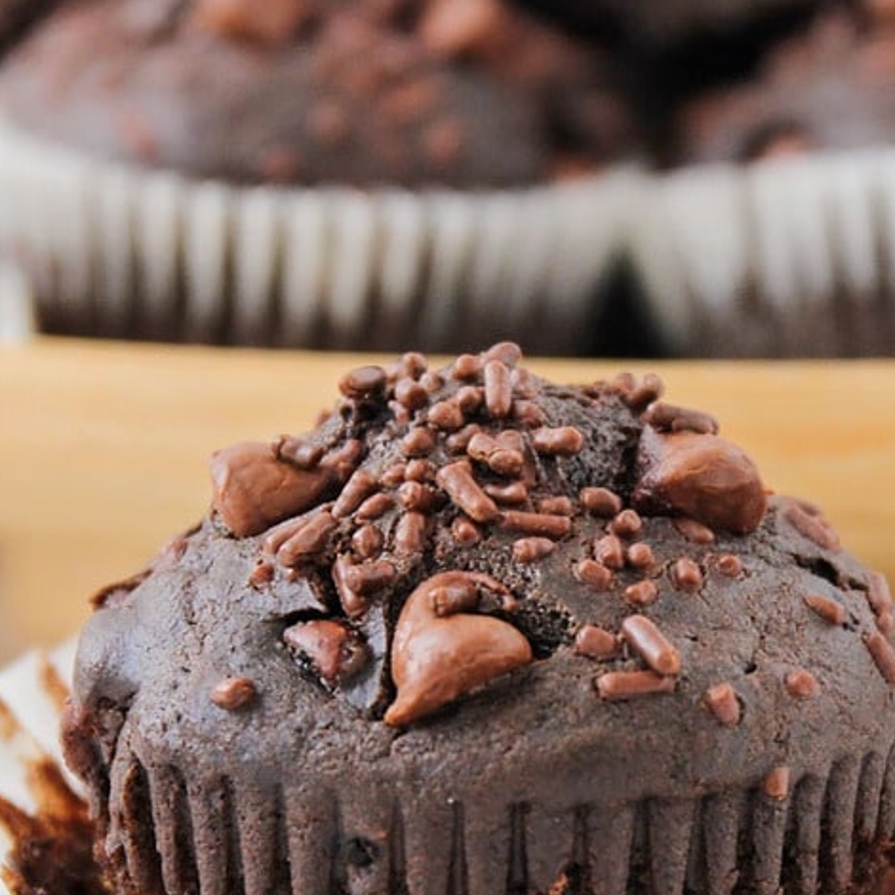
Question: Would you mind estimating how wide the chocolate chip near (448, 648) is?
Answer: about 0.009 m

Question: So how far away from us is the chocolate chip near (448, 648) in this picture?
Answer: about 0.289 m

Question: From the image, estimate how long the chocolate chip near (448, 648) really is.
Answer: about 0.013 m

